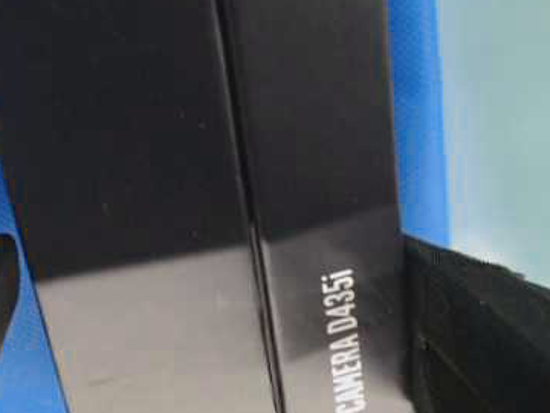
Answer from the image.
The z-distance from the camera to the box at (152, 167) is 12.5 centimeters.
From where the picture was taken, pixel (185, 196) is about 12.8 centimeters away.
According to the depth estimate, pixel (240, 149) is 12.7 centimeters from the camera.
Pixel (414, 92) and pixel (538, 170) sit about 4.0 centimeters from each other.
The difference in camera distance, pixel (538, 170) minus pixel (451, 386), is 9.7 centimeters.
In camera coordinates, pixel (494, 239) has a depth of 24.6 centimeters.
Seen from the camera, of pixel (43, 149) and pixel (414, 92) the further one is pixel (414, 92).
